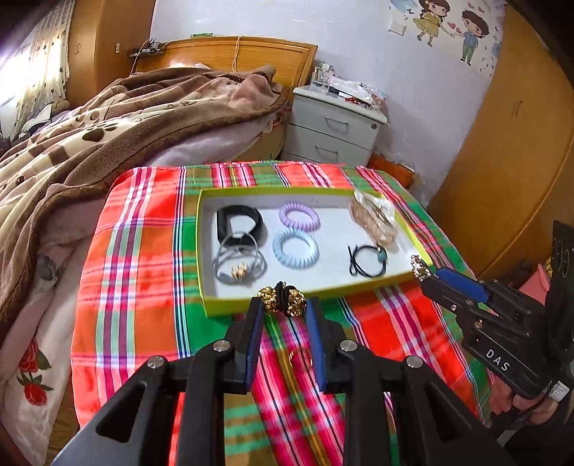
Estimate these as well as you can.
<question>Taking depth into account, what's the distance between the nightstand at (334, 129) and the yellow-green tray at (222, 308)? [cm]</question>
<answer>I get 88.0 cm.</answer>
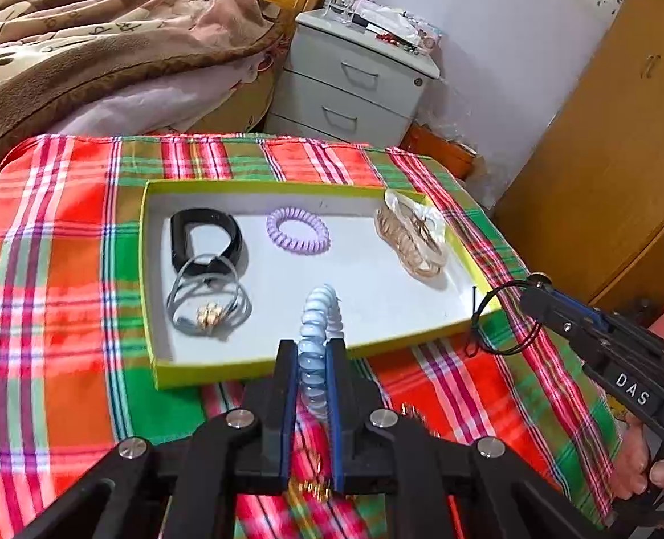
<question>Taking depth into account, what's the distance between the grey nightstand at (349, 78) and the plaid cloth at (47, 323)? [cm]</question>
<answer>I get 89.1 cm.</answer>
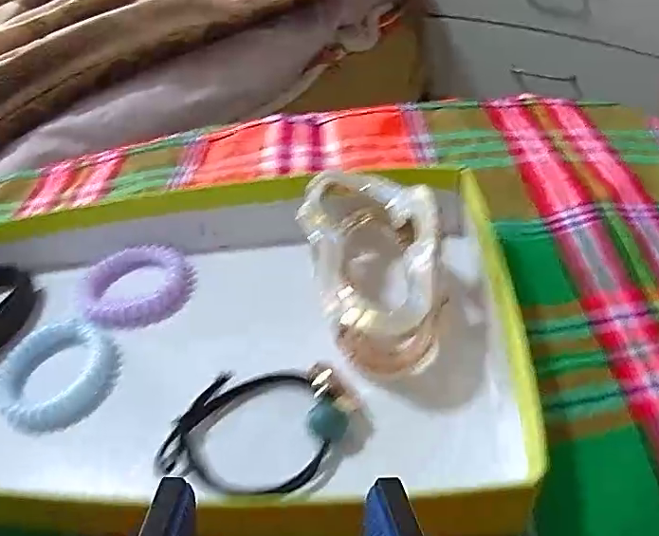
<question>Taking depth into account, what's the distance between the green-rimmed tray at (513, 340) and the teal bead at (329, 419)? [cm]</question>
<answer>I get 6.2 cm.</answer>
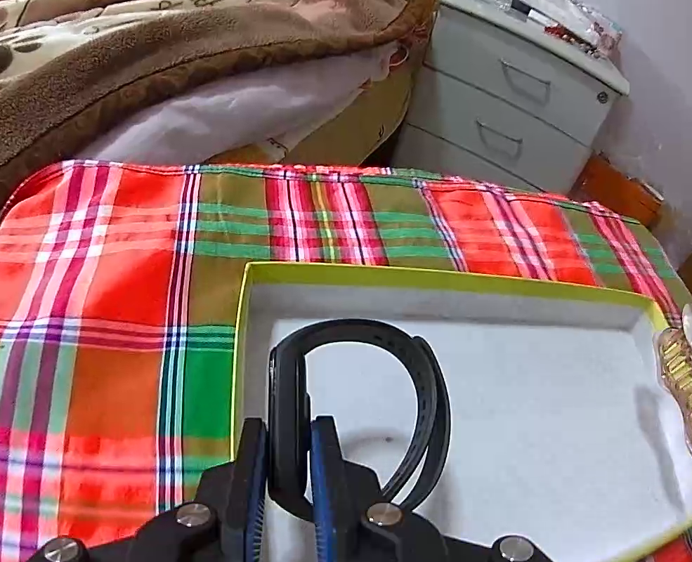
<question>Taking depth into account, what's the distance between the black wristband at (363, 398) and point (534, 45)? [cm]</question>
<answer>I get 77.8 cm.</answer>
